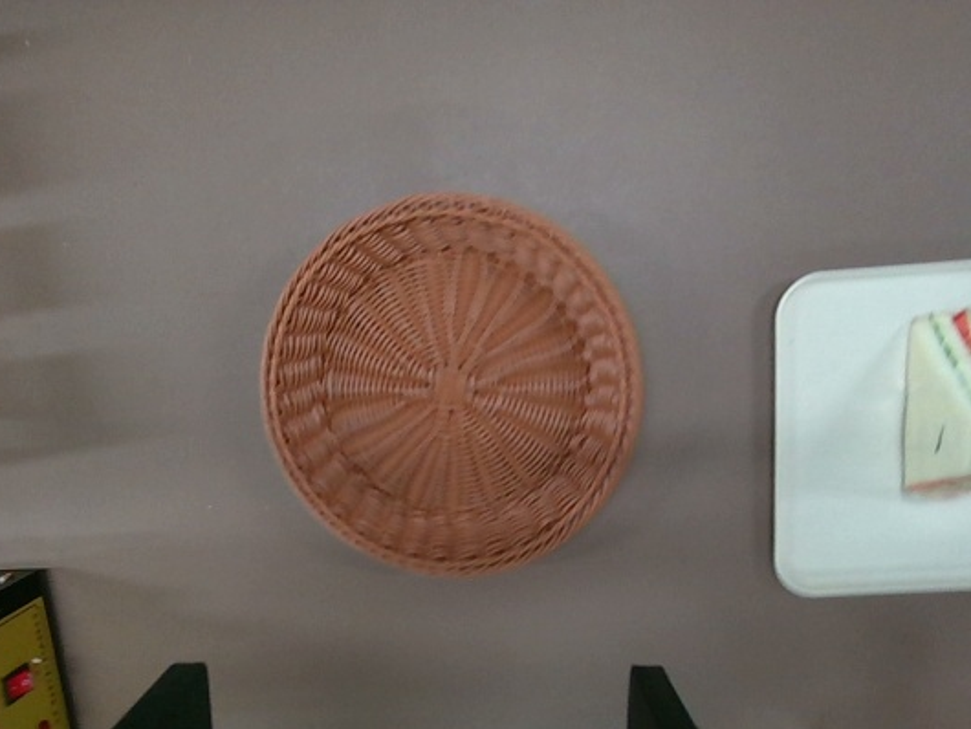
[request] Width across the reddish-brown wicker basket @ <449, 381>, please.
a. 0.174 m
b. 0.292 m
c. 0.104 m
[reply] b.
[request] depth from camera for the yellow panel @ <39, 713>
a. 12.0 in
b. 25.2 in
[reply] b.
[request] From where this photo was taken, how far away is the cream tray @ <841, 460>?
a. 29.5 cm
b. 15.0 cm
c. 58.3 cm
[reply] c.
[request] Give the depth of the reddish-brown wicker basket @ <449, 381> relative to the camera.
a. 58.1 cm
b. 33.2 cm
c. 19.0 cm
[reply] a.
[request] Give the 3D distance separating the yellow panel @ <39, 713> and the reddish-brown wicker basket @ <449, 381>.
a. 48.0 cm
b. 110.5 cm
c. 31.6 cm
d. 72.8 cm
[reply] a.
